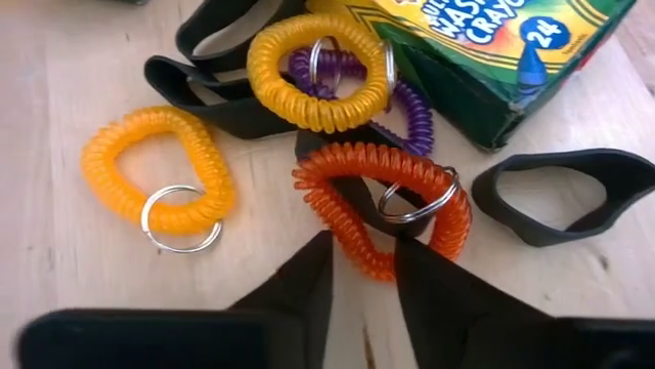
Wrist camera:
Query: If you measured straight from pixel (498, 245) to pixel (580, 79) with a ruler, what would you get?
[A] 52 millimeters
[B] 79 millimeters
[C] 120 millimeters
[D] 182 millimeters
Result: [B] 79 millimeters
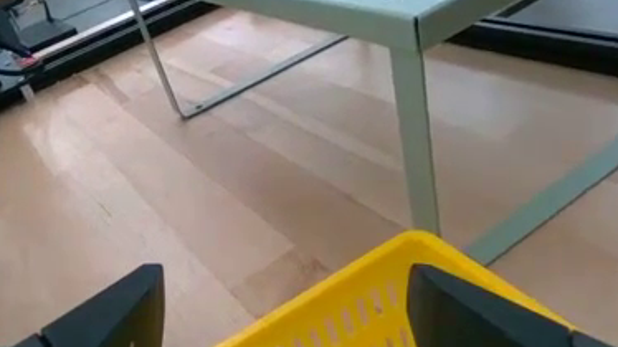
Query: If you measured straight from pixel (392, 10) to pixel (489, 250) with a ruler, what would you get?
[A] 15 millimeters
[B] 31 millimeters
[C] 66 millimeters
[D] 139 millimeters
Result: [D] 139 millimeters
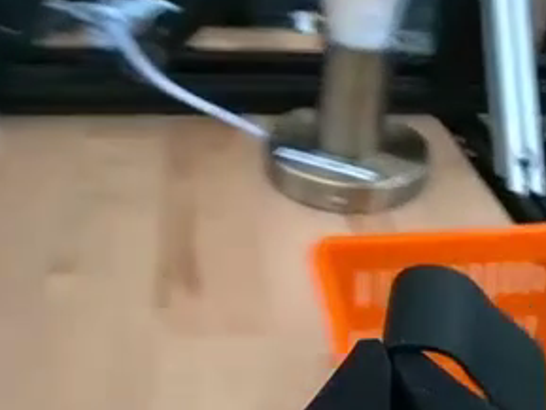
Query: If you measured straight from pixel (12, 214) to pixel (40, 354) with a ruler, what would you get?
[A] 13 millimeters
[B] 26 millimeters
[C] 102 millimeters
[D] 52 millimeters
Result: [C] 102 millimeters
